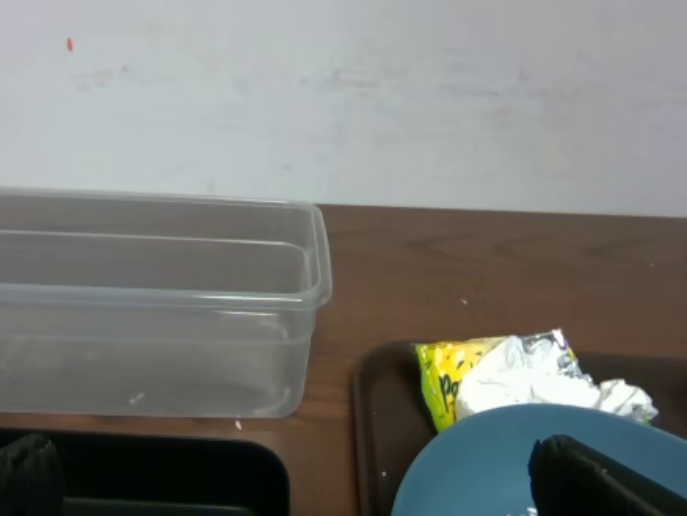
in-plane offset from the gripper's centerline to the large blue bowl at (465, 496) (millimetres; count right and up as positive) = 86, -138
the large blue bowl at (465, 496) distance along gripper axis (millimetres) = 113
